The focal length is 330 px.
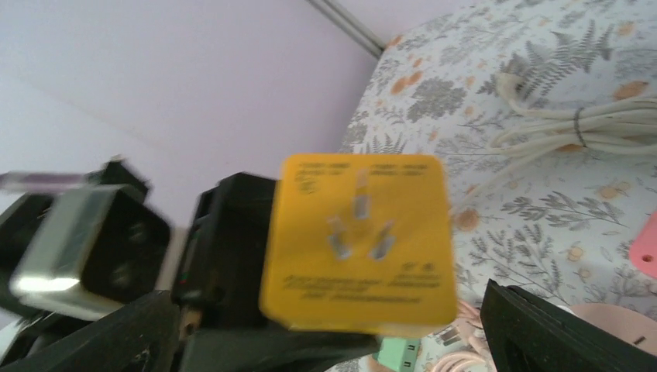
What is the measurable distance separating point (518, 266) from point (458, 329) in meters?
0.087

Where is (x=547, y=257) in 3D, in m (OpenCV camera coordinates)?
(0.206, 0.065, 0.313)

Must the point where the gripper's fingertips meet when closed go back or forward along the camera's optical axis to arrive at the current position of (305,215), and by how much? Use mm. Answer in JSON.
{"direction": "forward", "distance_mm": 18}

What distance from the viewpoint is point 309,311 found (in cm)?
9.9

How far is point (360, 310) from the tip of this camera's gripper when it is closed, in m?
0.008

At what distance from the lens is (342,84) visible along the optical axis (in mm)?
799

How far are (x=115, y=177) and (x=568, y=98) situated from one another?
1.410ft

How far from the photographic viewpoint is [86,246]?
0.111 meters

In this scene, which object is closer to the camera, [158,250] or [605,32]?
[158,250]

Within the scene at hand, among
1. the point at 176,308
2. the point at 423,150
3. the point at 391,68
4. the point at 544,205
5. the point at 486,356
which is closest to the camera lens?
the point at 176,308

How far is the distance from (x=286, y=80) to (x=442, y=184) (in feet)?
2.207

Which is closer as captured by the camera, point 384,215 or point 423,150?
point 384,215

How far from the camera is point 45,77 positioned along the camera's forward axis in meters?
0.534

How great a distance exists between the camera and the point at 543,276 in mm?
309

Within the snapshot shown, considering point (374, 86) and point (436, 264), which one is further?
point (374, 86)

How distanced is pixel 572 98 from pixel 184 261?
0.413m

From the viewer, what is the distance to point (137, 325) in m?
0.078

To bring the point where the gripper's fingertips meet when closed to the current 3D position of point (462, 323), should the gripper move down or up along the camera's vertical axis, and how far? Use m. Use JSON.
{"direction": "down", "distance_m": 0.096}

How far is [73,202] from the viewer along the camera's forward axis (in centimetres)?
12.1

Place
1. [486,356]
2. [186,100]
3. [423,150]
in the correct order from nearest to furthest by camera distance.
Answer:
[486,356]
[423,150]
[186,100]

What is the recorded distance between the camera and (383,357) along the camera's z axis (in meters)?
0.379

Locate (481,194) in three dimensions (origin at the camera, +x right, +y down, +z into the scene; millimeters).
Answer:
(183, 6, 400)

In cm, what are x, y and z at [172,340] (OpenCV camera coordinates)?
(-4.5, 4.3, 9.4)

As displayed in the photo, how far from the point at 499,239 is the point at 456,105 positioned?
0.756 feet

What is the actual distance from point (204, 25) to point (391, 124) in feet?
1.338

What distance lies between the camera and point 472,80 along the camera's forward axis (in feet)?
1.625

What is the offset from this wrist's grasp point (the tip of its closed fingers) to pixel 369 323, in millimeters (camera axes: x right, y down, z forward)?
(10, 6, 3)
